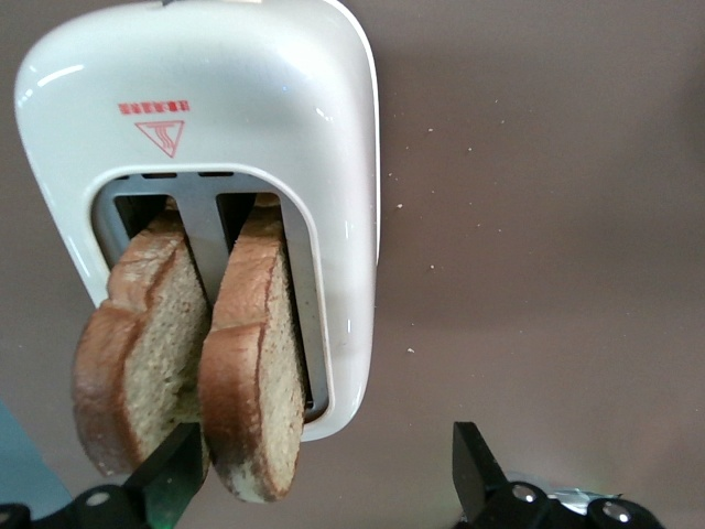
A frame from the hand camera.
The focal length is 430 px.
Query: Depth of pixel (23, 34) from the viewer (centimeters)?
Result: 28 centimeters
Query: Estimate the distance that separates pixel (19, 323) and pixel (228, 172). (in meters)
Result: 0.41 meters
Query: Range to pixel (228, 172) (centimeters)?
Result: 16 centimeters
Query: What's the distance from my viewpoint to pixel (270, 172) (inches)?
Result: 6 inches
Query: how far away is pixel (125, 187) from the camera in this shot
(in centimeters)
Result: 16 centimeters
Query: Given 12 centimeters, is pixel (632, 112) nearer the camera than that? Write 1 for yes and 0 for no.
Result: 0
